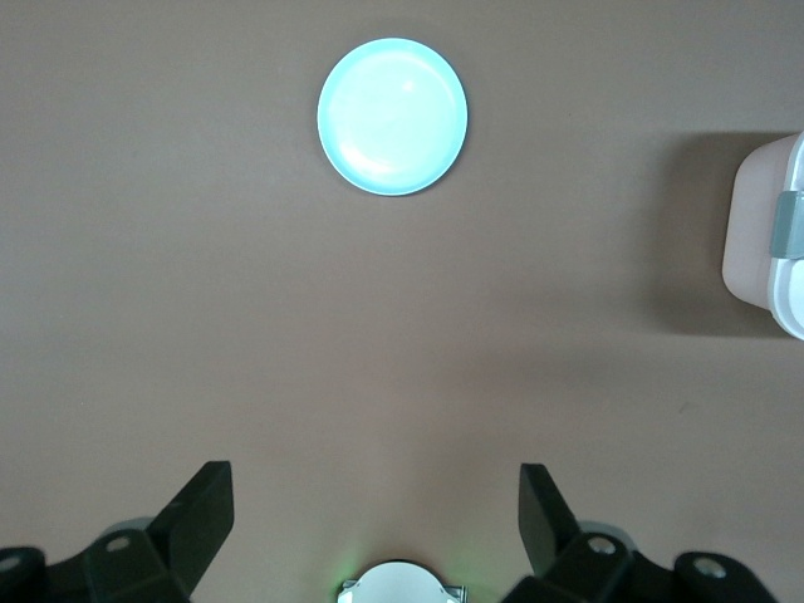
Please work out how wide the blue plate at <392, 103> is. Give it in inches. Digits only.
7.2
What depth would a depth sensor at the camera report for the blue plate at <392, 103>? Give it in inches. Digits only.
23.8
